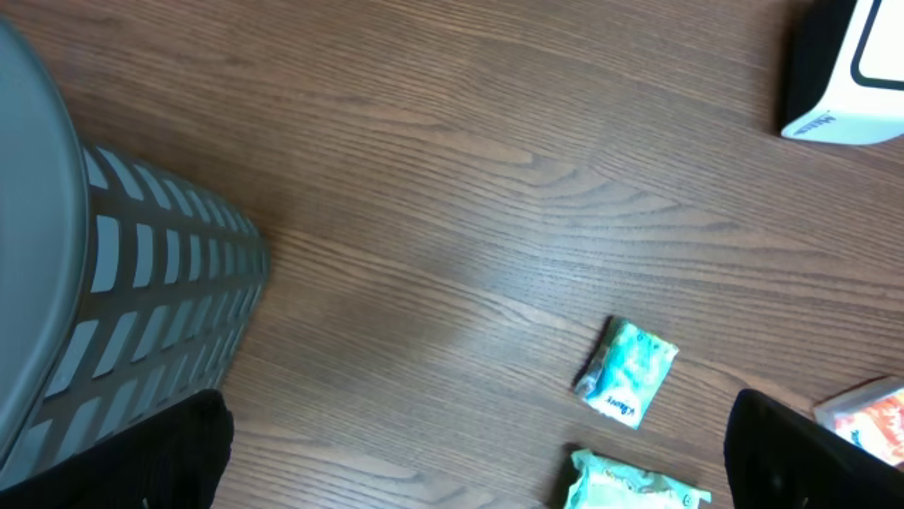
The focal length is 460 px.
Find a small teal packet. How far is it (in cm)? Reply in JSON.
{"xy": [629, 366], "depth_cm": 35.4}
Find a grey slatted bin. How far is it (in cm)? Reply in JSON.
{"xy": [136, 256], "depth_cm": 17.4}
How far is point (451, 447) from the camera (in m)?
0.383
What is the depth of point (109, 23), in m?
0.384
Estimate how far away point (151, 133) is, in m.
0.382
